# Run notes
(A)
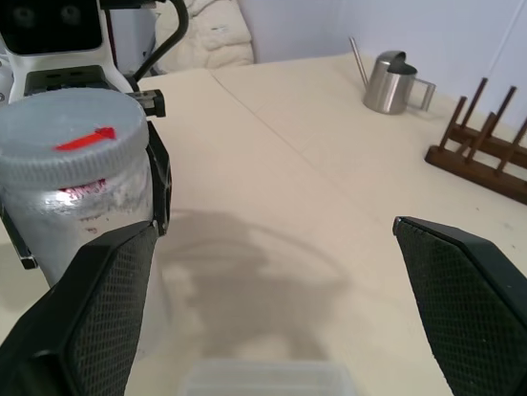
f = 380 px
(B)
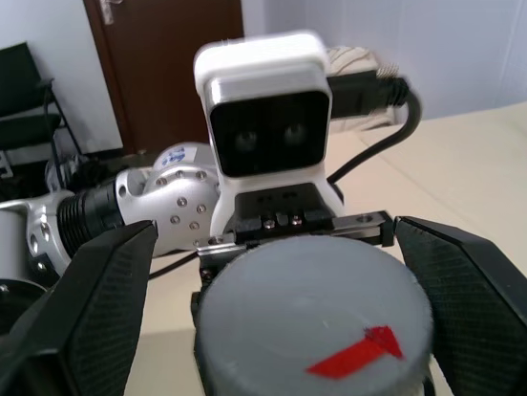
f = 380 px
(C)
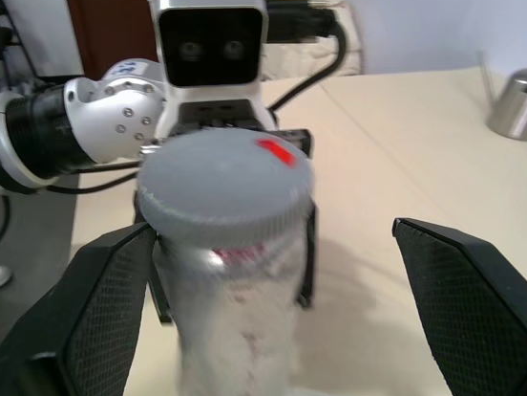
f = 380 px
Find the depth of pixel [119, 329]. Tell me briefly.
Pixel [119, 329] has a depth from the camera of 74 millimetres.
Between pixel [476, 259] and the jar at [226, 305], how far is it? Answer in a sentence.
As the crow flies, the jar at [226, 305] to pixel [476, 259] is 63 millimetres.
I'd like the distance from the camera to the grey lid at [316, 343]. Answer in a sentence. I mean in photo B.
The scene depth at the grey lid at [316, 343] is 67 millimetres.
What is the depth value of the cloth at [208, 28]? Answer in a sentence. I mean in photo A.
The camera sees the cloth at [208, 28] at a depth of 1172 millimetres.
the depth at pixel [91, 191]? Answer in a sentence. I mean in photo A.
Relative to the camera, pixel [91, 191] sits at a depth of 127 millimetres.
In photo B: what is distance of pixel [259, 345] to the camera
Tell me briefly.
Looking through the camera, pixel [259, 345] is about 67 millimetres away.
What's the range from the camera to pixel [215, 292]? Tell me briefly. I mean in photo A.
In camera coordinates, pixel [215, 292] has a depth of 318 millimetres.
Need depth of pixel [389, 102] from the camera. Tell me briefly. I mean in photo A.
Pixel [389, 102] appears at a camera distance of 670 millimetres.
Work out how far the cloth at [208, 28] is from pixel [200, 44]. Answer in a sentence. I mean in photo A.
The straight-line distance between the cloth at [208, 28] and pixel [200, 44] is 53 millimetres.
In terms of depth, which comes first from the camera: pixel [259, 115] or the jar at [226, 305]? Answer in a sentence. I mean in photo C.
When pixel [259, 115] and the jar at [226, 305] are compared by distance to the camera, the closer is the jar at [226, 305].
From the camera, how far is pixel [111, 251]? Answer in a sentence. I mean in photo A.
The estimated depth of pixel [111, 251] from the camera is 76 millimetres.
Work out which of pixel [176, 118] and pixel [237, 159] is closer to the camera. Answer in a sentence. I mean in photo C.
Comparing pixel [176, 118] with pixel [237, 159], the nearer to the camera is pixel [237, 159].
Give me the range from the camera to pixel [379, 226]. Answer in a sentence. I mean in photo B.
The distance between the camera and pixel [379, 226] comes out to 146 millimetres.
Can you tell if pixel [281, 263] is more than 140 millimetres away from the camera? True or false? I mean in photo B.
False
